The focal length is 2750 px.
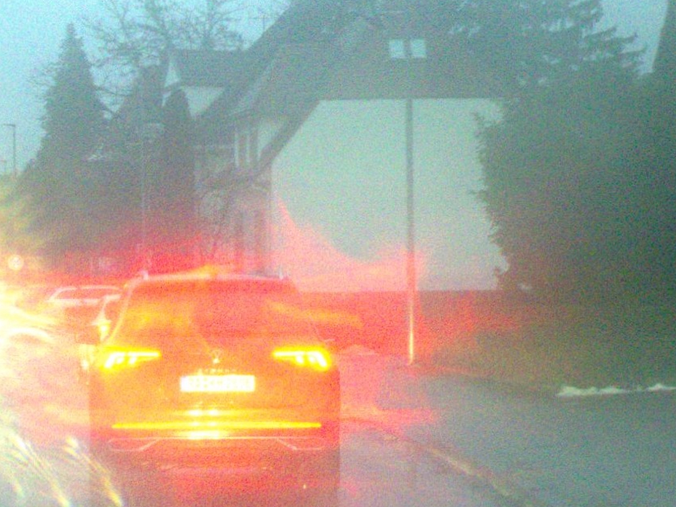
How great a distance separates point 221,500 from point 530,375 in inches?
762

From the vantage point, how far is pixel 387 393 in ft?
61.7

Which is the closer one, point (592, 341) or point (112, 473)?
point (112, 473)

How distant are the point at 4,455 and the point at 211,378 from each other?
1495mm

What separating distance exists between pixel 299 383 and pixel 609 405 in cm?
1558

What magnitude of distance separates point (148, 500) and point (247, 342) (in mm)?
1267

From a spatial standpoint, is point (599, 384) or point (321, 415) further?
point (599, 384)

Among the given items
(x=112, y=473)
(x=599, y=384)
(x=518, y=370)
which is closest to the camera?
(x=112, y=473)

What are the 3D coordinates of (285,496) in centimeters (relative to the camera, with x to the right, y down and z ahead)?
(-35, 165, 1874)

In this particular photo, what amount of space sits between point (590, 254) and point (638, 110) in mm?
2072

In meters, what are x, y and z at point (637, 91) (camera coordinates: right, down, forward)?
(3.77, -2.02, 34.74)

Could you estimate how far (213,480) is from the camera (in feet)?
61.2

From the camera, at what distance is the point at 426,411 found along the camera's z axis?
18.9 m

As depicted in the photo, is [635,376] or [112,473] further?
[635,376]

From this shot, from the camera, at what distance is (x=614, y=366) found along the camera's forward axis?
112 feet

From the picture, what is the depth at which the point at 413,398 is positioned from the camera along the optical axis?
18.8m

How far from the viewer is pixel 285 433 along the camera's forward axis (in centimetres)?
1873

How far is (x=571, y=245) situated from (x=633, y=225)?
6.55 ft

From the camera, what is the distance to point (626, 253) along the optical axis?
34866 mm

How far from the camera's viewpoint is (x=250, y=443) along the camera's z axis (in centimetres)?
1869

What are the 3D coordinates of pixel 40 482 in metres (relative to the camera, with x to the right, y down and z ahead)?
(-2.01, 1.54, 18.62)

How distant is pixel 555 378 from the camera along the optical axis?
3603cm

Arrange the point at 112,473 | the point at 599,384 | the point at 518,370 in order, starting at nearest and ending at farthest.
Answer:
1. the point at 112,473
2. the point at 599,384
3. the point at 518,370
